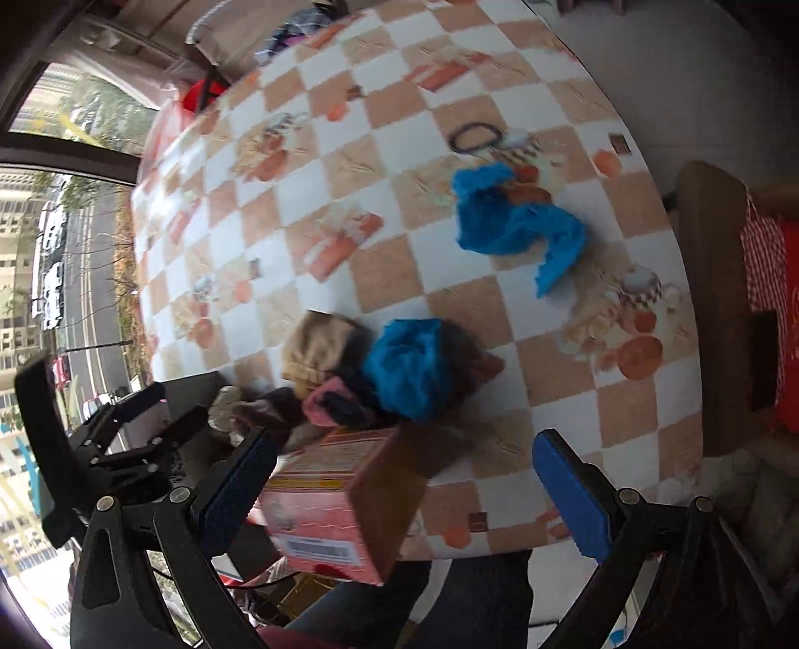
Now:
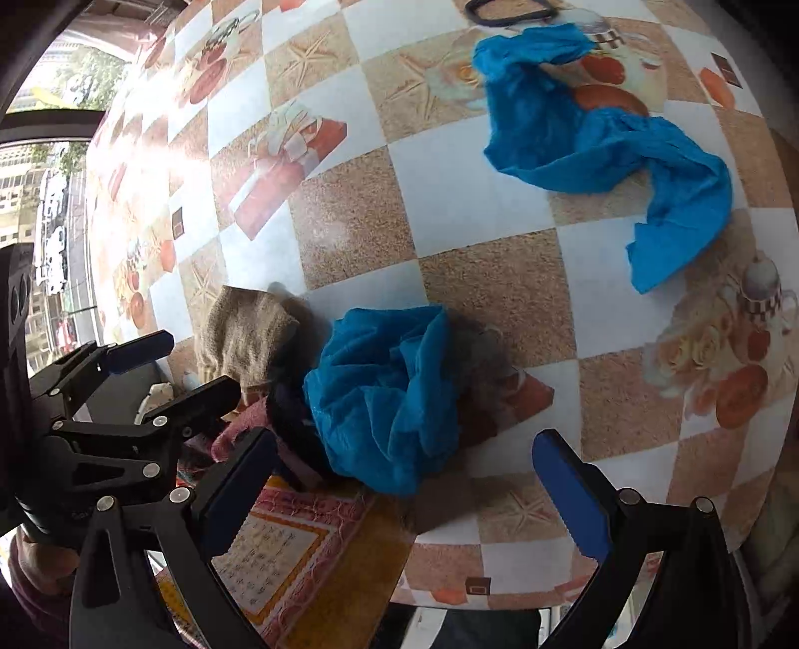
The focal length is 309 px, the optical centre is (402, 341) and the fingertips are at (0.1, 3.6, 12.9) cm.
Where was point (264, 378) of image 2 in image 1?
[337, 364]
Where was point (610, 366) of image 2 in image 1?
[535, 344]
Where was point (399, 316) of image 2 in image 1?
[418, 322]
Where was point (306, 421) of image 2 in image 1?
[366, 386]
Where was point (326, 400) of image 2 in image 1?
[383, 363]
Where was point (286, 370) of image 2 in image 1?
[348, 360]
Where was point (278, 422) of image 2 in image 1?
[351, 386]
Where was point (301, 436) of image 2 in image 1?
[364, 394]
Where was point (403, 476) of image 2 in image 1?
[426, 403]
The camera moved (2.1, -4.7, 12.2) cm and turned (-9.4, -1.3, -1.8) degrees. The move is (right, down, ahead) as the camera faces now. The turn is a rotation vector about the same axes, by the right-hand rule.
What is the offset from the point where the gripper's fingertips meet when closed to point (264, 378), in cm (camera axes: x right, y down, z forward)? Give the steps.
In image 1: (337, 364)
Lens distortion: too large to triangulate
Estimated depth ≈ 15.4 cm
Right of the camera ≈ -7.5 cm
Down from the camera ≈ 2.0 cm
Offset = (right, down, depth) - fingertips = (-7.5, 2.0, 15.4) - (0.1, 3.6, 12.9) = (-7.6, -1.6, 2.5) cm
Is that point where the fingertips would close? no
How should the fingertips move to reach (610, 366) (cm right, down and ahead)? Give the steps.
In image 1: (535, 344)
Lens distortion: noticeable, but triangulation still works here
Corrected for the turn = (535, 344) rotated by (9.4, 1.3, 1.8) degrees = (546, 297)
Disparity in y = 297 - 366 = -69 px
Pixels from centre = 297 - 341 = -44 px
Depth = (focal length * move down - pixels from centre * move ahead) / disparity = (309 * (-4.7) - (-44) * 12.2) / (-69) = (-1452.3 - (-536.8)) / (-69) = -915.5 / (-69) = 13.3 cm
Right of the camera ≈ 10.8 cm
Down from the camera ≈ 1.3 cm
Offset = (right, down, depth) - fingertips = (10.8, 1.3, 13.3) - (0.1, 3.6, 12.9) = (10.7, -2.3, 0.4) cm
Is that point where the fingertips would close? no
